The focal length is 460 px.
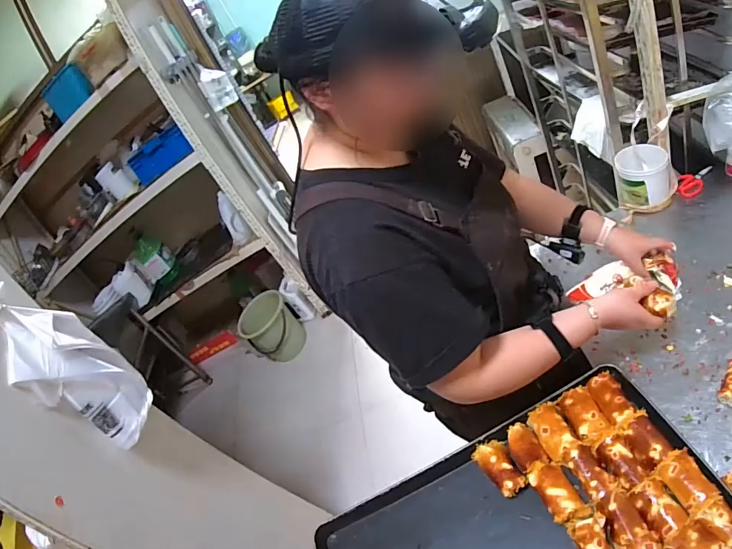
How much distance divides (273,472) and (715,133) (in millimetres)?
1830

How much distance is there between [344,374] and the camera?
211.9 cm

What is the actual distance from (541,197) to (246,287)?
212.3cm

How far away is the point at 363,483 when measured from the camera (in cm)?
157.6

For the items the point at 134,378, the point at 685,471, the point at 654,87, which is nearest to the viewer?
the point at 685,471

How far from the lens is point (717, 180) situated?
83.5 cm

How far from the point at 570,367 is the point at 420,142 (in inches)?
17.75

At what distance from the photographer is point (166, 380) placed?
2594mm

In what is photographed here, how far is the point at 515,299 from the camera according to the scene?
2.157ft

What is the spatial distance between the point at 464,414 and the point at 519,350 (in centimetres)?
24.5

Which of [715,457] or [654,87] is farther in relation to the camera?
[654,87]

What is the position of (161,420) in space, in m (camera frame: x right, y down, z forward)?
(-0.833, 0.526, 1.598)

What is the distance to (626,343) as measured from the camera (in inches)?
27.78

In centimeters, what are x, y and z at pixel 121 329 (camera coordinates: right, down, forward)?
(-117.9, 21.9, 192.3)

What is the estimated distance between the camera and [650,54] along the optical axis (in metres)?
0.71

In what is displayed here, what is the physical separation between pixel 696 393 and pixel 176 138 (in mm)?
1877

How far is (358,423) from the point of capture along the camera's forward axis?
6.101 feet

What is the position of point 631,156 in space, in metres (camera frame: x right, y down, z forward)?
(0.576, -0.281, 0.876)

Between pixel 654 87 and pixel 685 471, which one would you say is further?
pixel 654 87

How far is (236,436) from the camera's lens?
2008mm

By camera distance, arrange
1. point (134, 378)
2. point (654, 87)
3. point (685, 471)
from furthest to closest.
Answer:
point (134, 378)
point (654, 87)
point (685, 471)

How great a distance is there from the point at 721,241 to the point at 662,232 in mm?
136
